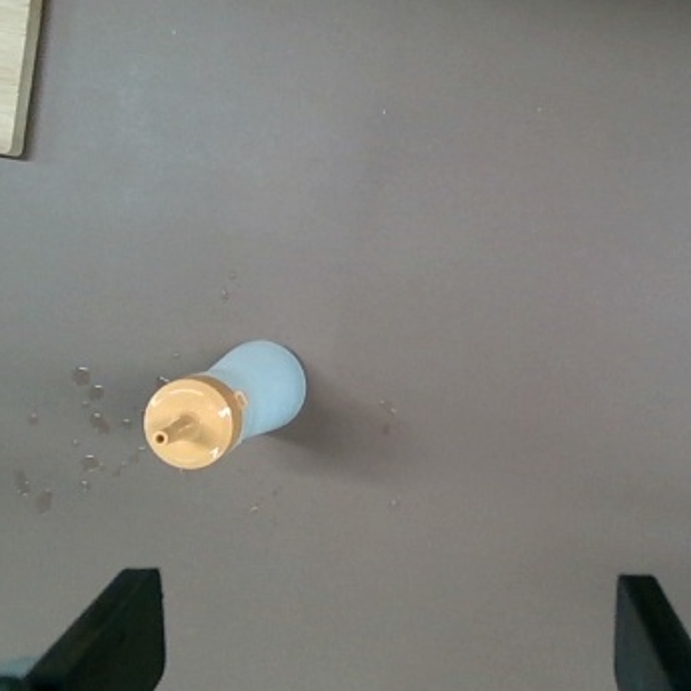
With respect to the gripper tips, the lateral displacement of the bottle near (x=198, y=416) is 130 millimetres to the left.
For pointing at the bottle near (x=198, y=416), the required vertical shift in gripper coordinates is down.
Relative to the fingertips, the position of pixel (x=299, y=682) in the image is lower.
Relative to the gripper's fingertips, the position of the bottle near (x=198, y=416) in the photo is higher.
